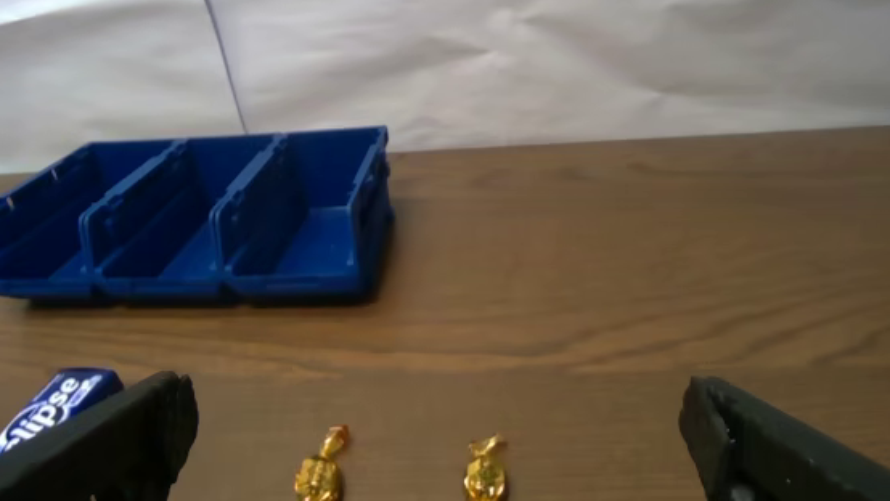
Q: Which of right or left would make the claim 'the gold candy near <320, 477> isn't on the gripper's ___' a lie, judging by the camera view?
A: Left.
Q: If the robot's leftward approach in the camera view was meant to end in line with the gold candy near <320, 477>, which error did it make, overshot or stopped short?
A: Stopped short.
